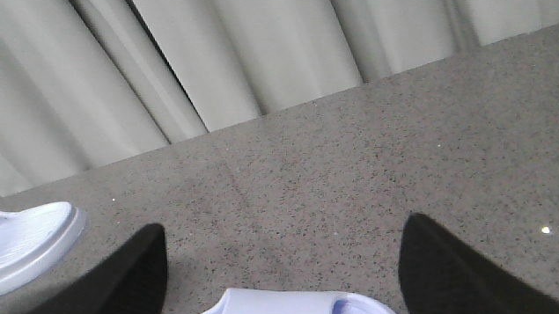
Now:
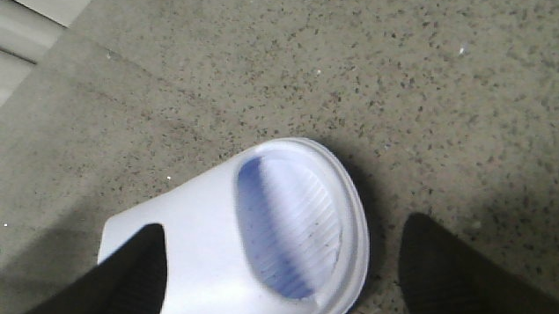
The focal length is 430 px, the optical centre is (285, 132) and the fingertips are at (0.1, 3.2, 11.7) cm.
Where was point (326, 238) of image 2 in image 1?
out of view
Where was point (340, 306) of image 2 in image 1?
out of view
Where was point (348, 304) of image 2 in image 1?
out of view
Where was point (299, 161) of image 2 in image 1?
out of view
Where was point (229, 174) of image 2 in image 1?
[328, 302]
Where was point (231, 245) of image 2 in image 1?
out of view
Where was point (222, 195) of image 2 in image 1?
[320, 313]
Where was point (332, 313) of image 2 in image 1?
out of view
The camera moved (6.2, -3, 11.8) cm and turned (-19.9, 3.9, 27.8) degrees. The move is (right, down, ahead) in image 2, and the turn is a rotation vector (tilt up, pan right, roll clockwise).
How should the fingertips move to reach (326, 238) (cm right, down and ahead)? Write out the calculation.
Match in image 1: out of view, so can't triangulate
Depth ≈ 18.1 cm
Right of the camera = (x - centre x) * depth / focal length = (326 - 285) * 18.1 / 430 = 1.7 cm
Down from the camera = (y - centre y) * depth / focal length = (238 - 132) * 18.1 / 430 = 4.5 cm
Offset = (right, down, depth) - fingertips = (1.7, 4.5, 18.1) - (0.1, 3.2, 11.7) = (1.6, 1.3, 6.4) cm
Would closing now pinch that exact spot? no
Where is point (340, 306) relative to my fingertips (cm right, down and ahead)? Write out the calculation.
Match in image 1: out of view, so can't triangulate
Depth ≈ 16.9 cm
Right of the camera = (x - centre x) * depth / focal length = (340 - 285) * 16.9 / 430 = 2.2 cm
Down from the camera = (y - centre y) * depth / focal length = (306 - 132) * 16.9 / 430 = 6.8 cm
Offset = (right, down, depth) - fingertips = (2.2, 6.8, 16.9) - (0.1, 3.2, 11.7) = (2.1, 3.6, 5.2) cm
Would closing now pinch that exact spot? no
